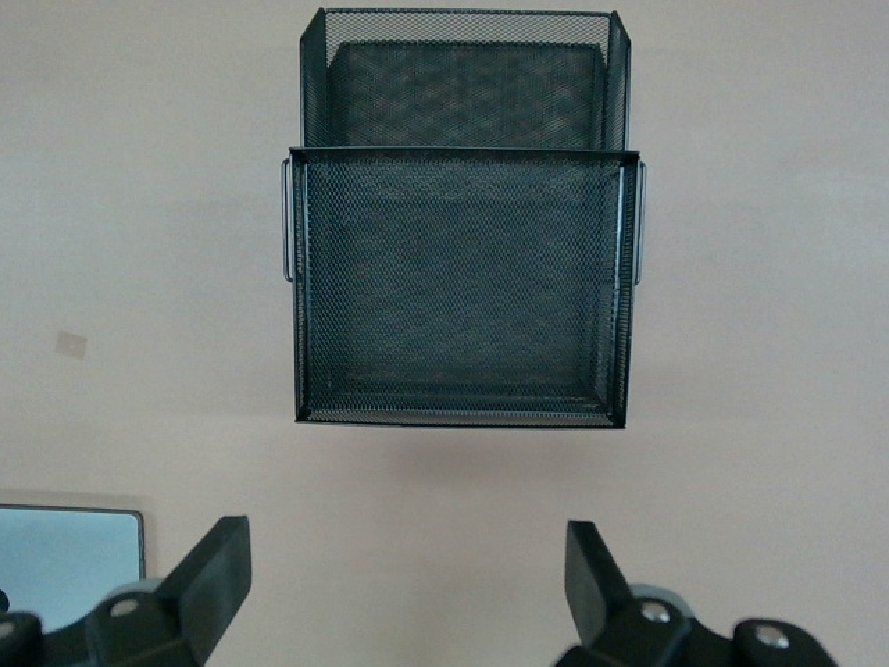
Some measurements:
L/R of the organizer located at (464, 235) w.r.t. gripper:
right
forward gap from the fingertips along the gripper's pointing direction to the organizer located at (464, 235) (mm):
380
gripper-frame vertical shift to the organizer located at (464, 235) (mm; use signs: + is up):
+115
